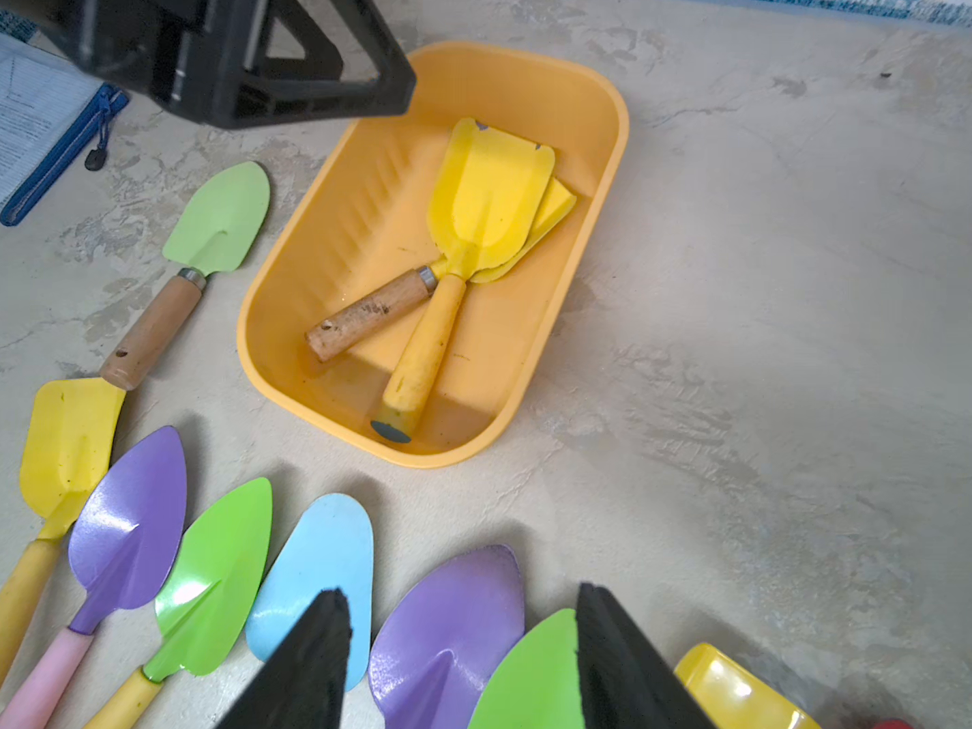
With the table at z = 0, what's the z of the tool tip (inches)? 6.9
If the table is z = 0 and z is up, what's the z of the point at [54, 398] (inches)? 0.6
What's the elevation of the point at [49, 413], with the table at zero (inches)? 0.6
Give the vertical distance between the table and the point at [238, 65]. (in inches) 7.8
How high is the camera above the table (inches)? 11.1
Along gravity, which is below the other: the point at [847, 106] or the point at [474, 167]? point at [847, 106]
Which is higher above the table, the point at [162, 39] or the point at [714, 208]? point at [162, 39]
